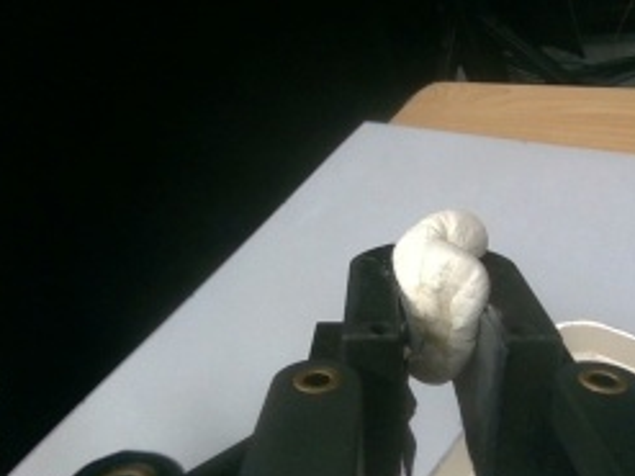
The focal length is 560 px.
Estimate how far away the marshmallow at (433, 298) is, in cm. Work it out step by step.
Real size ≈ 1.4 cm
Endpoints: (401, 300), (486, 295)
Size in pixels = √((486 − 401)² + (300 − 295)²) = 85 px
Depth = focal length × real size ÷ size in pixels = 560 × 1.4 ÷ 85 = 9.2 cm
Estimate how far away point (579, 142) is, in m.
0.43
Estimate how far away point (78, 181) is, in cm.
79.0
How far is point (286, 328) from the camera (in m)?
0.42
